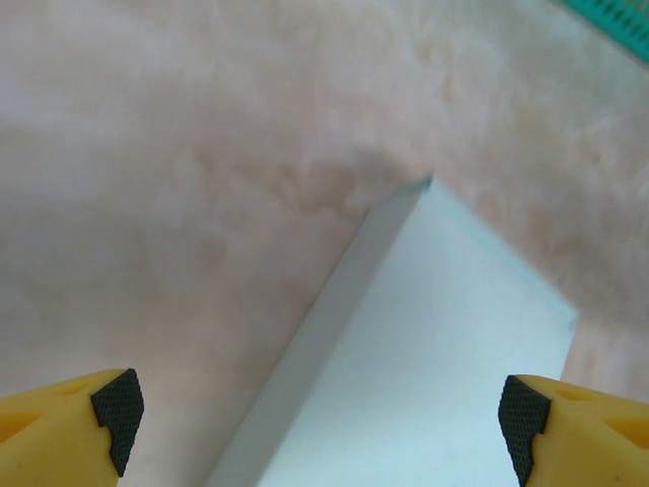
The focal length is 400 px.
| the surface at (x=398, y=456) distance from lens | 14.0 cm |
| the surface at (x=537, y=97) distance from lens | 26.3 cm |
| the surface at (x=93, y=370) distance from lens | 14.0 cm |
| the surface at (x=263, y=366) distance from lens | 16.4 cm |
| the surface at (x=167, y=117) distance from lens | 16.3 cm |
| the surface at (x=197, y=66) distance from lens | 17.1 cm |
